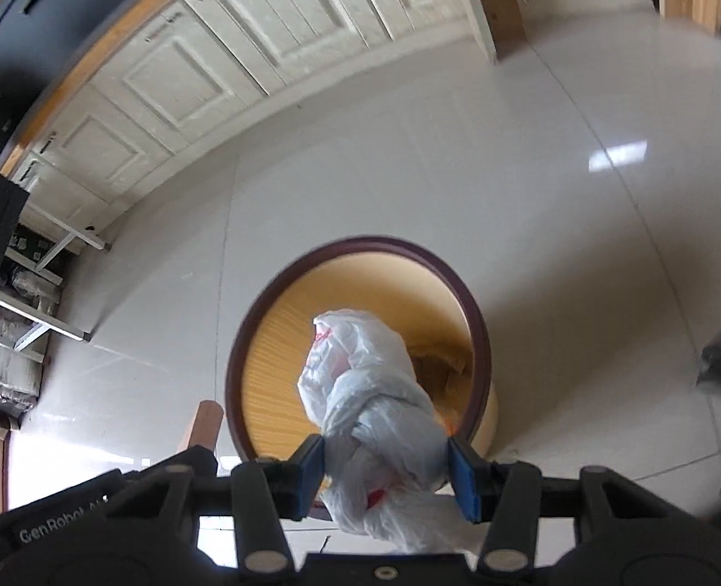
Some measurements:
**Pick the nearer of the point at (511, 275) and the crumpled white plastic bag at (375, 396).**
the crumpled white plastic bag at (375, 396)

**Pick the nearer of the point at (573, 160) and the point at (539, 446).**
the point at (539, 446)

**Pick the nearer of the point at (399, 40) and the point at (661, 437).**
the point at (661, 437)

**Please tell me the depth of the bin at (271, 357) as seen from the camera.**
Roughly 41.9 centimetres from the viewpoint.

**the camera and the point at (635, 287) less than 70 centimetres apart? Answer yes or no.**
Yes

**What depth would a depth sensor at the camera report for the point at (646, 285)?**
Estimated at 46.1 centimetres.

